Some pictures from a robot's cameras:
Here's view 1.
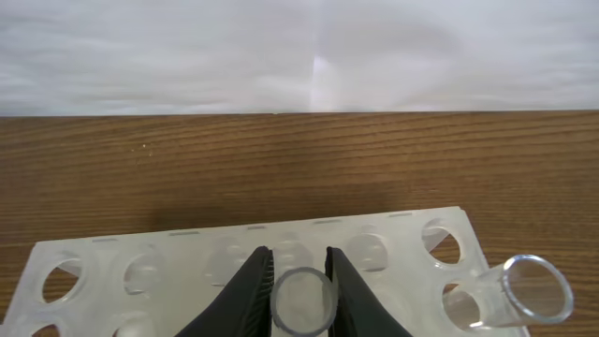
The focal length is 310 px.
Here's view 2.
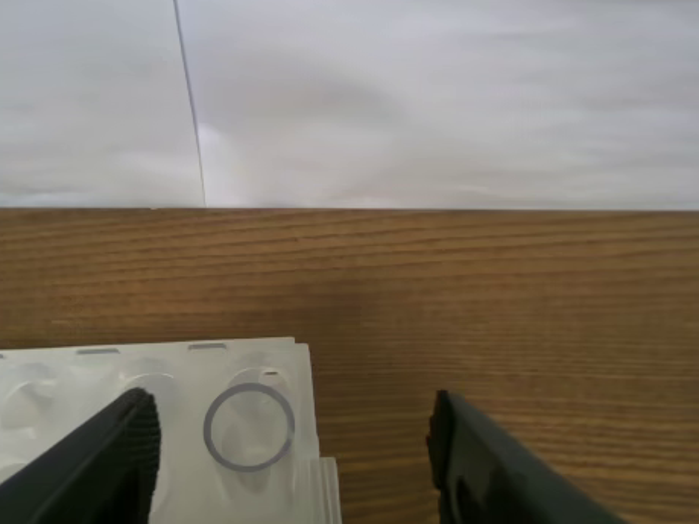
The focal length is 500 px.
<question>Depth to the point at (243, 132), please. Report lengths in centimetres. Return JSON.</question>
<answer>{"estimate_cm": 27.0}</answer>
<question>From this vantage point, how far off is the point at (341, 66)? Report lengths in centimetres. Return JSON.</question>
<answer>{"estimate_cm": 24.8}</answer>
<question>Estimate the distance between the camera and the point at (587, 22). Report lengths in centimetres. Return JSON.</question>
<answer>{"estimate_cm": 24.6}</answer>
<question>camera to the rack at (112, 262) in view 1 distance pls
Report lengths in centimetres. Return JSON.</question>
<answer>{"estimate_cm": 12.3}</answer>
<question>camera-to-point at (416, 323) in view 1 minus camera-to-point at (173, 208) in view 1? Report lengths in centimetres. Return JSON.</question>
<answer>{"estimate_cm": -12.2}</answer>
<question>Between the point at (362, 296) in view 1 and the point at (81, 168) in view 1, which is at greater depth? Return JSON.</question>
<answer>{"estimate": "point at (81, 168) in view 1"}</answer>
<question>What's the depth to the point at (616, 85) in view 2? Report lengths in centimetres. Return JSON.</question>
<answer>{"estimate_cm": 27.4}</answer>
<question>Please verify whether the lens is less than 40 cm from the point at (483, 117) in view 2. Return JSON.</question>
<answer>{"estimate": true}</answer>
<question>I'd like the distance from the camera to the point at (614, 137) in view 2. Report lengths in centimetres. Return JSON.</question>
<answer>{"estimate_cm": 30.0}</answer>
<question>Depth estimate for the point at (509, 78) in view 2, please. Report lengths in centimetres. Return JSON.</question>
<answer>{"estimate_cm": 26.4}</answer>
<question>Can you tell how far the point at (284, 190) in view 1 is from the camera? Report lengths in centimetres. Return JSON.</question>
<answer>{"estimate_cm": 24.3}</answer>
